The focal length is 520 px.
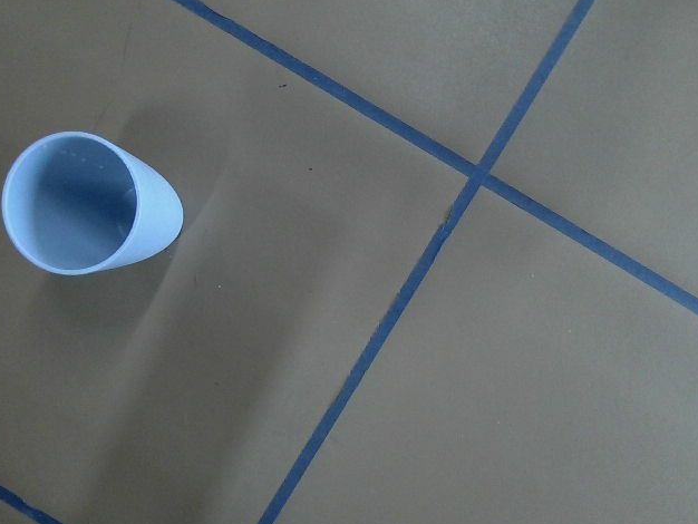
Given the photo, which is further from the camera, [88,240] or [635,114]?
[635,114]

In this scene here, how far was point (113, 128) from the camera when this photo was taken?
0.385 meters

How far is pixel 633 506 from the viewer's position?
0.382 m

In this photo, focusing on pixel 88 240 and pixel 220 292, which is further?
pixel 220 292

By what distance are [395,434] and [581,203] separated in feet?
0.718

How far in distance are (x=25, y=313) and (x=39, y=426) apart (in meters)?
0.086

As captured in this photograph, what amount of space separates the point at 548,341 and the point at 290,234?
20.6 centimetres

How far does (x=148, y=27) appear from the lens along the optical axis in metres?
0.382

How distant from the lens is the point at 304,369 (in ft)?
1.264

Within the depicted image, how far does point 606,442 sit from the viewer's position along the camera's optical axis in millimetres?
381

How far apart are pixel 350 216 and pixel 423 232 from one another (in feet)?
0.180

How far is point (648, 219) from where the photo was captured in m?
0.377

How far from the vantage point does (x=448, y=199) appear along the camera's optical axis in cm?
38.0

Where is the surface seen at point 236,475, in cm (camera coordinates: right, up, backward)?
(-8.4, -16.1, -38.8)

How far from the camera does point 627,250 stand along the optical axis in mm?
378

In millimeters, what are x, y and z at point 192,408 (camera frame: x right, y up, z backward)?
(-118, -110, -388)

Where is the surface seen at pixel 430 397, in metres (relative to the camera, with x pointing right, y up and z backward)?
(0.061, -0.101, -0.383)

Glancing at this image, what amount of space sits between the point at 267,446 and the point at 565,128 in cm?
32.3

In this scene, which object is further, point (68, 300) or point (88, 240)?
point (68, 300)

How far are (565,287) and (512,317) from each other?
4.5cm

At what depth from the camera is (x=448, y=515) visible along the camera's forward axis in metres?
0.385
